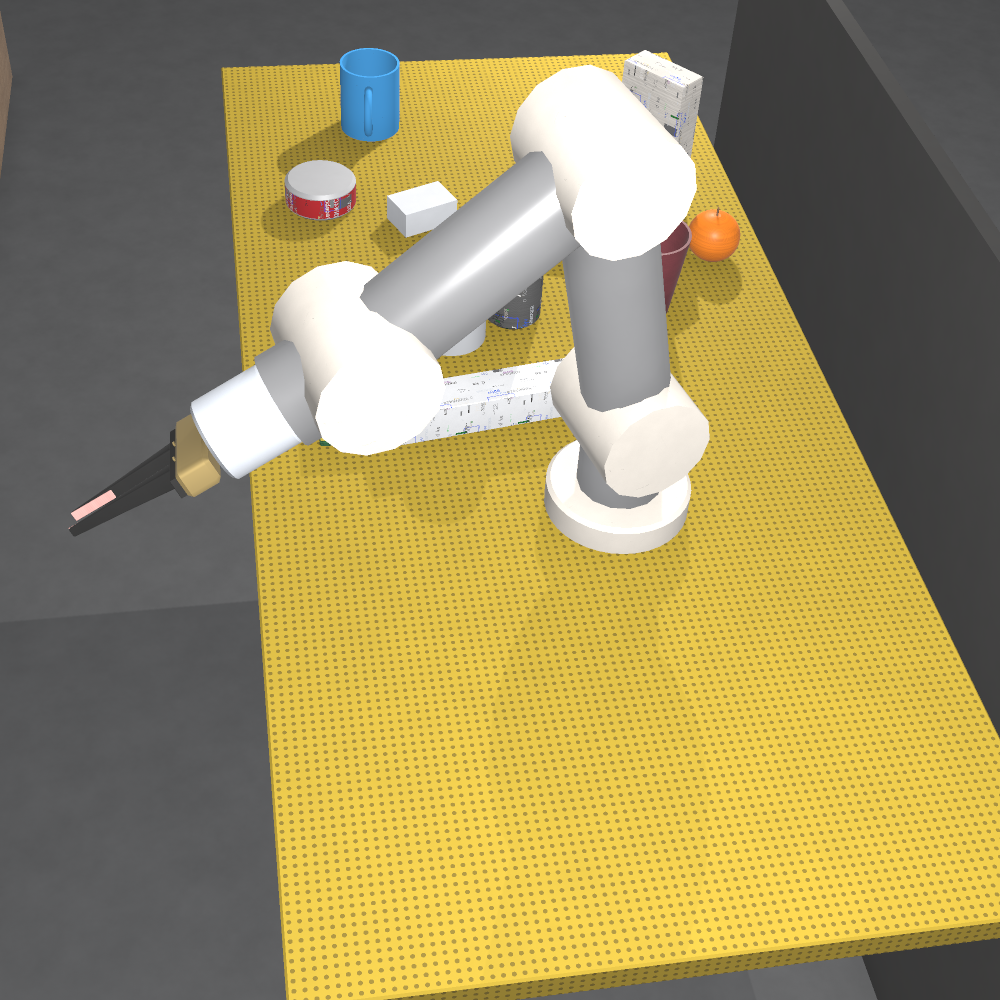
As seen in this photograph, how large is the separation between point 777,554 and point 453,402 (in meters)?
0.35

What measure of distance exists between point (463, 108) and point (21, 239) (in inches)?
50.60

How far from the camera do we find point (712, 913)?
1196 millimetres

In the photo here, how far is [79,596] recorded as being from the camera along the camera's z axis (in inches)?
91.98

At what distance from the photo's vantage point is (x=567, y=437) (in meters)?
1.58

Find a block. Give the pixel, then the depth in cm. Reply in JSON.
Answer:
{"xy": [420, 208], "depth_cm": 181.4}

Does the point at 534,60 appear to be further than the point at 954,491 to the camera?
Yes

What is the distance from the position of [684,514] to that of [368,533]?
30.3cm

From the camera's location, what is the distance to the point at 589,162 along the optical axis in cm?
115.1

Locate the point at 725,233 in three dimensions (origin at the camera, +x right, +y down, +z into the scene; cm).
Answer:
(26.0, -30.8, 178.1)

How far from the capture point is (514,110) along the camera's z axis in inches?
80.55

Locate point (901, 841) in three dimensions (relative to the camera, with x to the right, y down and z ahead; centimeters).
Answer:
(32.6, 27.7, 125.3)

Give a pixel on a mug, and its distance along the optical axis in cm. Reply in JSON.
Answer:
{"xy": [369, 94], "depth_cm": 190.5}

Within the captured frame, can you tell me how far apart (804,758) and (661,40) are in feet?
8.95

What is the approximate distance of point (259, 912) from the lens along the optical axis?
1.97 metres

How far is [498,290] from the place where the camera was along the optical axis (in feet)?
3.95

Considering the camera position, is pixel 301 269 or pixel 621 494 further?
pixel 301 269

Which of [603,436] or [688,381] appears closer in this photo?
[603,436]

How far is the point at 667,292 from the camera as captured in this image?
170.6 centimetres
